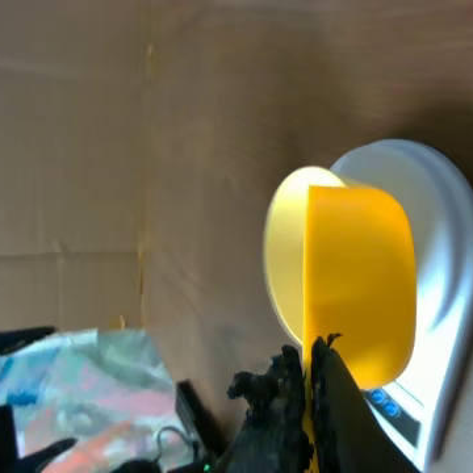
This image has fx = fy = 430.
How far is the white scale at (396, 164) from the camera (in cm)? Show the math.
Real size ≈ 20.5 cm
Edges: (399, 139), (443, 433)
Size in pixels = √((443 − 399)² + (433 − 139)²) = 297 px
Depth = focal length × real size ÷ size in pixels = 430 × 20.5 ÷ 297 = 29.7 cm
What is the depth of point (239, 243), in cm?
56.7
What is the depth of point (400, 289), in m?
0.120
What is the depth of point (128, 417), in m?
1.149
